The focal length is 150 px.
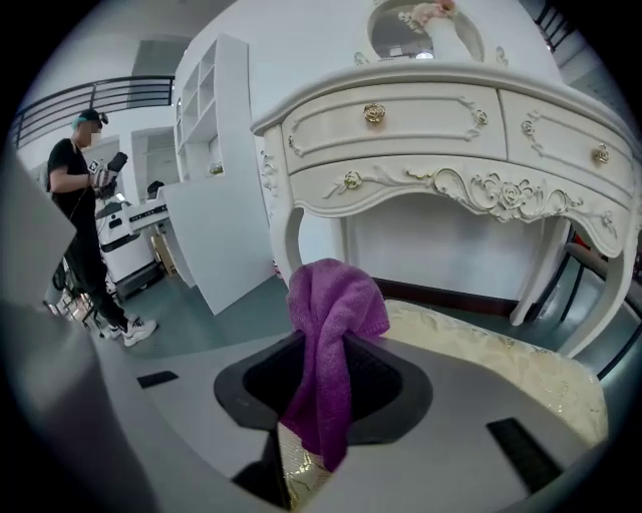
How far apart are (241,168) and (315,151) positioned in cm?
83.0

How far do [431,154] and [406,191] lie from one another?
0.069 m

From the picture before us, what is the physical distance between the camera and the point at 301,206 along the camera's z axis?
0.313 m

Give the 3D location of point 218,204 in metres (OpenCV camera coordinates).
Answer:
(-0.598, -0.298, 0.730)

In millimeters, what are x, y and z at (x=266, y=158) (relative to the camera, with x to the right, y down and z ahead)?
(-136, -235, 310)

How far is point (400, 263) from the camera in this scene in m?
0.688

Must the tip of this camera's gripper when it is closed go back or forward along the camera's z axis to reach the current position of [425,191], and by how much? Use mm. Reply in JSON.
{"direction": "forward", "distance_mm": 88}

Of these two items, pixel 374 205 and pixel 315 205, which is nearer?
pixel 374 205

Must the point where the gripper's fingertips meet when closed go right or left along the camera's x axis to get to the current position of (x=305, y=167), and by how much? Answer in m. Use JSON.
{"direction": "left", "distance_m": 0.028}

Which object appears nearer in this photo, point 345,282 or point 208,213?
point 345,282

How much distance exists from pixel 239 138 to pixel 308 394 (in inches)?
46.05

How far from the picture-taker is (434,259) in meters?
0.593

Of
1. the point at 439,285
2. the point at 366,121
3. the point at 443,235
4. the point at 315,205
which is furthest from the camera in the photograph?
the point at 439,285

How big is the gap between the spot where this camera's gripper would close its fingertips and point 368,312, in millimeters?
44

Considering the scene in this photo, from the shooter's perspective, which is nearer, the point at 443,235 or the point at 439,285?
the point at 443,235

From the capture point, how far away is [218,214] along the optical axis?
74.1 cm

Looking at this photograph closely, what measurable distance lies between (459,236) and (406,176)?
1.762 feet

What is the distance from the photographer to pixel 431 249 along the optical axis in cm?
58.6

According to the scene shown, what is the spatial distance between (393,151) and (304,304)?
9.53 inches

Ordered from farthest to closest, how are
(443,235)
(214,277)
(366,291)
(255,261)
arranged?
(255,261) → (214,277) → (443,235) → (366,291)

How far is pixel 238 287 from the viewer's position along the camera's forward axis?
2.963 ft

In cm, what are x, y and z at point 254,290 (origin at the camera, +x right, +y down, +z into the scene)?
(-48.3, 22.8, 98.5)

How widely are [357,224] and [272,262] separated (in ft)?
2.285

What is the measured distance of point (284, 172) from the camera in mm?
312

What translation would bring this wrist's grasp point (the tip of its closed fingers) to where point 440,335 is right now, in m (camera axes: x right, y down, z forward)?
(0.123, 0.024, 0.011)

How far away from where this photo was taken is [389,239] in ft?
2.202

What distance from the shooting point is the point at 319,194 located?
26.9 cm
